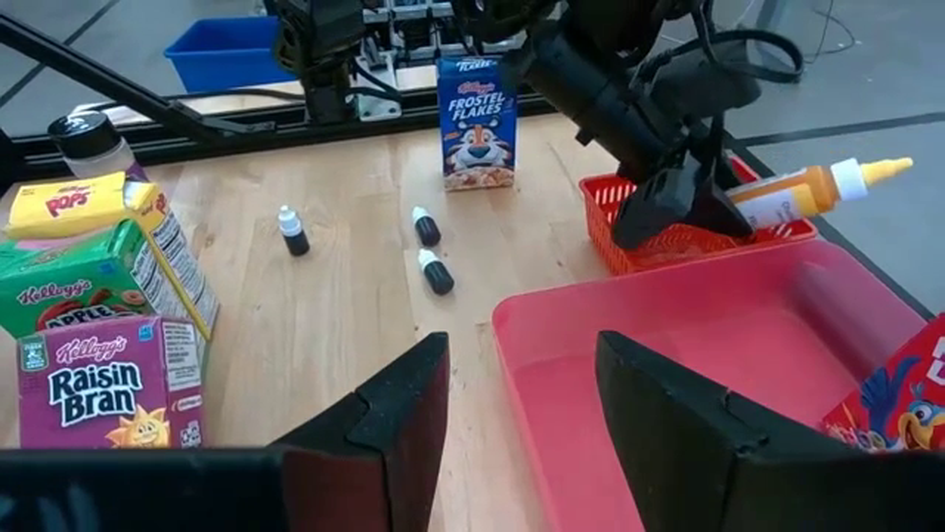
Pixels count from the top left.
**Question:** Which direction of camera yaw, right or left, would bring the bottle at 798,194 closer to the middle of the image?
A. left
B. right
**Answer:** B. right

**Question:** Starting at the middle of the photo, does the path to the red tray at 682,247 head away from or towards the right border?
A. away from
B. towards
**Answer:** B. towards

